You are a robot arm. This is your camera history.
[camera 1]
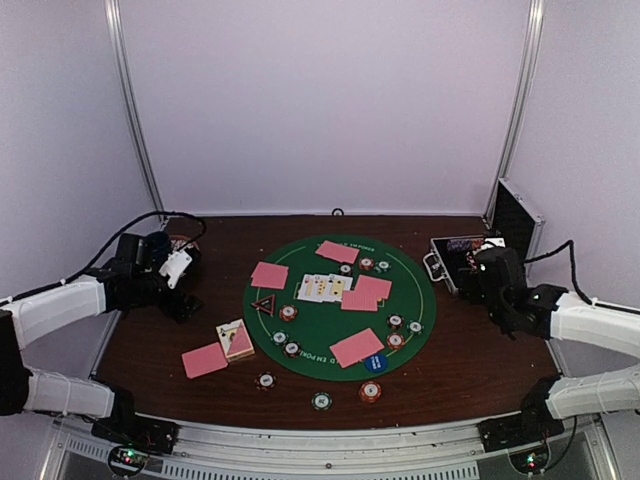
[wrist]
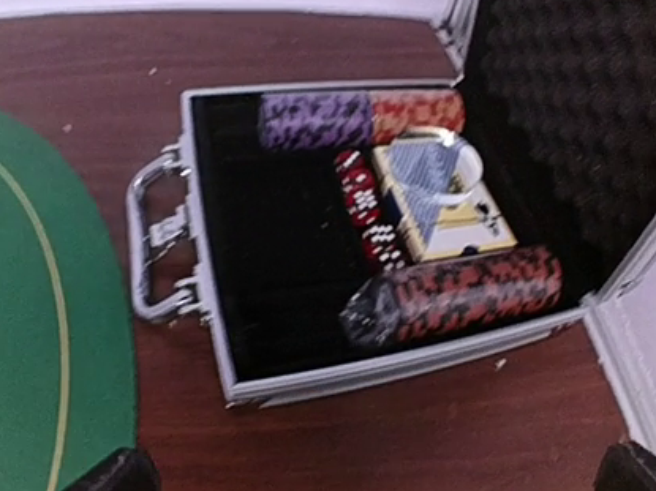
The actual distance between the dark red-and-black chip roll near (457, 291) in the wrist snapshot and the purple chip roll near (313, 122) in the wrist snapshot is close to 5.5 in.
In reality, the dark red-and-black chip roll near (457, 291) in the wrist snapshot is 1.4 in wide.
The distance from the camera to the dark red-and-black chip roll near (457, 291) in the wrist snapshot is 10.5 in.
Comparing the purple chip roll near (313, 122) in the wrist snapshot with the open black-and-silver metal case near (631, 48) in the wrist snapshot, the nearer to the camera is the open black-and-silver metal case.
